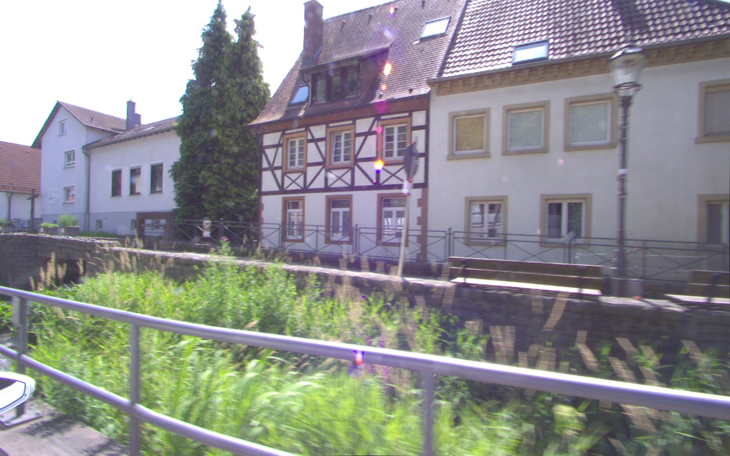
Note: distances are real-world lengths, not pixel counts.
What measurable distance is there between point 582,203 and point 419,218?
511cm

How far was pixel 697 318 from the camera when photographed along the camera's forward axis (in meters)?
4.49

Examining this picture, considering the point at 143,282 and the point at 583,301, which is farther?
the point at 143,282

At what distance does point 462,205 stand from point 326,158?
232 inches

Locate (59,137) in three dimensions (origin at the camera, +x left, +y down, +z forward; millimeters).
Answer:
(25131, -7680, 30687)

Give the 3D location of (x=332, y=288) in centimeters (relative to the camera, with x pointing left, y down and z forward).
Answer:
(62, 96, 692)

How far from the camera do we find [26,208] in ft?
119

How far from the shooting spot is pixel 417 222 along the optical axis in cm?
1349

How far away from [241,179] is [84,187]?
17056mm

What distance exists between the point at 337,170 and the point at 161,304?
960 centimetres

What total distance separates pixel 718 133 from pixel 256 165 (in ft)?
58.6

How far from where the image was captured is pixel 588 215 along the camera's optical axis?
1117 cm

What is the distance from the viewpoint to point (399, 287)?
6.22 metres

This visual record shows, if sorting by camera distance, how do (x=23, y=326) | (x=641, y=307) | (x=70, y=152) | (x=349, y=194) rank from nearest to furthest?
(x=641, y=307) < (x=23, y=326) < (x=349, y=194) < (x=70, y=152)

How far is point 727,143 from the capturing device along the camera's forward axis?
9881mm

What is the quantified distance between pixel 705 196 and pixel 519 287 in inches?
330

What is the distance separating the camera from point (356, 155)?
14.7 m

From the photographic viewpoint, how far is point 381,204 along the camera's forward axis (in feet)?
46.5

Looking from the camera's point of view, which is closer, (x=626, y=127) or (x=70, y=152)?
(x=626, y=127)

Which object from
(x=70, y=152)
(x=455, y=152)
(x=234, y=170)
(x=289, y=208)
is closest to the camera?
(x=455, y=152)

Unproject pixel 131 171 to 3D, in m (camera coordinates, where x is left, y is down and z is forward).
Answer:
(15.63, -4.07, 24.96)

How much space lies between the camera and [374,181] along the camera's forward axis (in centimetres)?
1427
